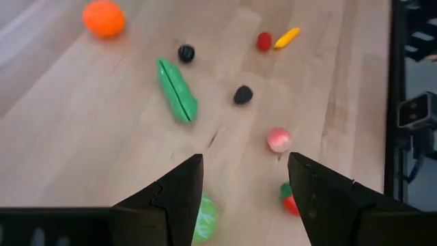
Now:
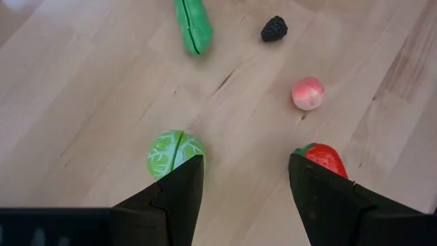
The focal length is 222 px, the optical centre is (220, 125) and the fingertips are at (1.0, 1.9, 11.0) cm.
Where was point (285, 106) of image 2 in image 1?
[264, 152]
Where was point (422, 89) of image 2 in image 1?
[349, 124]
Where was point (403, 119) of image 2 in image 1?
[345, 147]
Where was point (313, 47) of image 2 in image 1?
[273, 104]
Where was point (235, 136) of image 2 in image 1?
[232, 183]
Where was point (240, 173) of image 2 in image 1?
[243, 212]
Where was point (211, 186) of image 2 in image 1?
[222, 229]
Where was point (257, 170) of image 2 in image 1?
[255, 208]
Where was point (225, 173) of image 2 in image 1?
[231, 215]
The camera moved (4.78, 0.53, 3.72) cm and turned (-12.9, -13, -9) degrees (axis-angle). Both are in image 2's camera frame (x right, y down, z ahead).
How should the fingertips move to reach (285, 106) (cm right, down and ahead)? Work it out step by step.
Same point in image 1: (264, 152)
Lens distortion: small
Corrected for the turn = (264, 152) rotated by (12.9, 13, 9) degrees = (318, 113)
Disparity in x = 318 - 285 = 33 px
Pixels from centre = 318 - 220 = 98 px
Depth = (focal length × move right - pixels from centre × move ahead) / disparity = (222 × 4.78 - 98 × 3.72) / 33 = (1061.16 - 364.56) / 33 = 696.6 / 33 = 21.1 cm
Right of the camera = (x - centre x) × depth / focal length = (285 - 220) × 21.1 / 222 = 6.2 cm
Down from the camera = (y - centre y) × depth / focal length = (106 - 125) × 21.1 / 222 = -1.8 cm
From the fingertips = (right, down, depth) - fingertips = (6.2, -1.8, 21.1) - (1.0, 1.9, 11.0) = (5.2, -3.7, 10.1) cm
Between the fingers? no
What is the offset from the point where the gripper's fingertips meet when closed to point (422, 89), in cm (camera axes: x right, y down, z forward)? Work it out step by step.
Same point in image 1: (349, 124)
Lens distortion: small
Corrected for the turn = (349, 124) rotated by (12.9, 13, 9) degrees = (434, 97)
Disparity in x = 434 - 422 = 12 px
Pixels from centre = 434 - 220 = 214 px
Depth = (focal length × move right - pixels from centre × move ahead) / disparity = (222 × 4.78 - 214 × 3.72) / 12 = (1061.16 - 796.08) / 12 = 265.08 / 12 = 22.1 cm
Right of the camera ≈ 20.4 cm
Down from the camera ≈ -3.5 cm
From the fingertips = (right, down, depth) - fingertips = (20.4, -3.5, 22.1) - (1.0, 1.9, 11.0) = (19.4, -5.4, 11.1) cm
Between the fingers? no
